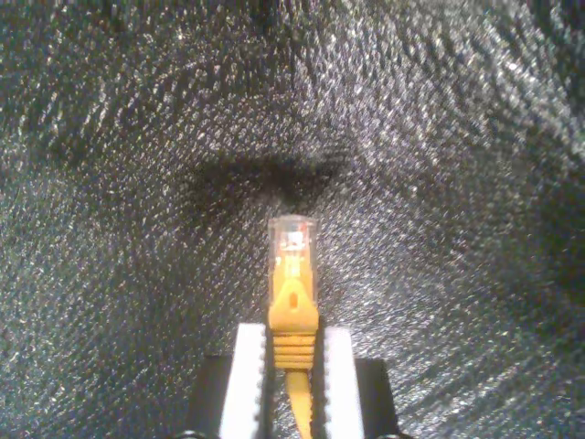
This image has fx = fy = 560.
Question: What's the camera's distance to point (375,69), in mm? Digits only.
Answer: 398

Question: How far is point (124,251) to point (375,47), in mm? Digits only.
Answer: 227

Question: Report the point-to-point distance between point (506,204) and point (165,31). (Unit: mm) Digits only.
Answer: 270

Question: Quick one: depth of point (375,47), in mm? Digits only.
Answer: 399

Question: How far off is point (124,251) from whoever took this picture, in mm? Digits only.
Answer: 387

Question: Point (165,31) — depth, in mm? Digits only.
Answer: 398

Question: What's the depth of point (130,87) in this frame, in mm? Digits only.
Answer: 396

